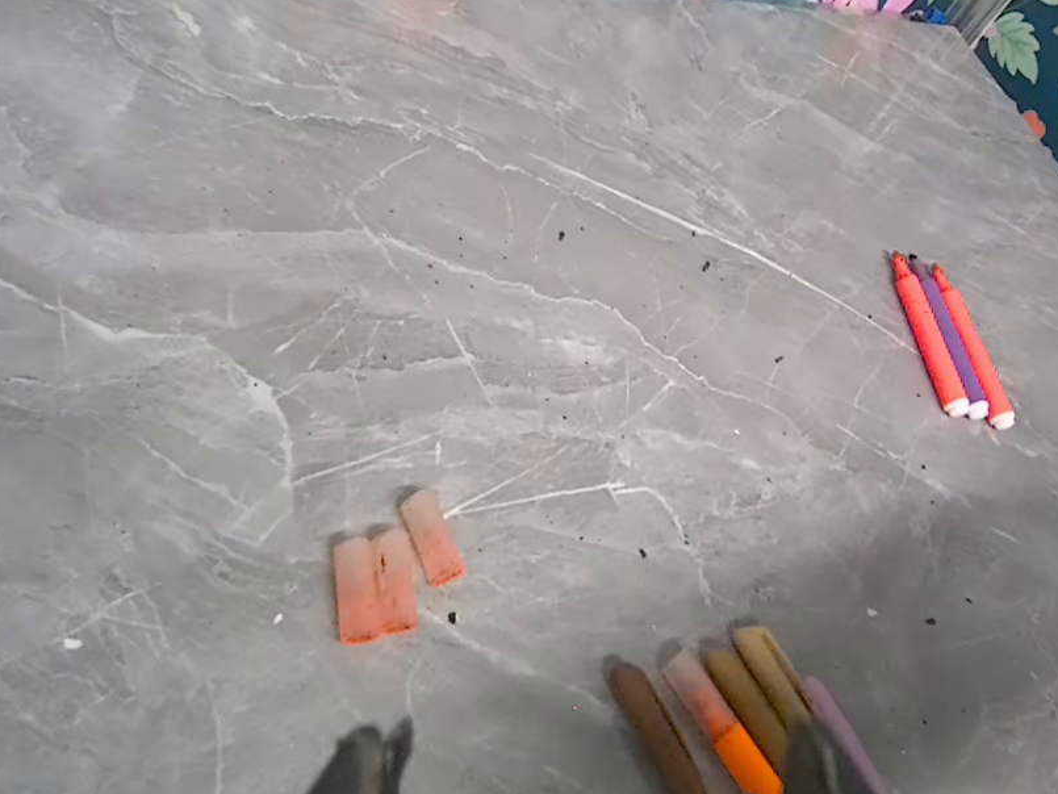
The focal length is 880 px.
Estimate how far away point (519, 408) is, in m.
0.442
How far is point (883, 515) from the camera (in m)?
0.495
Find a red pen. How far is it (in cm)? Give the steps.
Location: (912, 289)
Edges: (895, 253), (958, 414)
Span in the image = sqrt((958 - 895)^2 + (414 - 253)^2) = 173 px
Physical span: about 11.4 cm
Distance from the camera = focal length * physical span / span in the image = 880 * 11.4 / 173 = 58.0 cm
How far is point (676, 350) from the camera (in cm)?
50.4
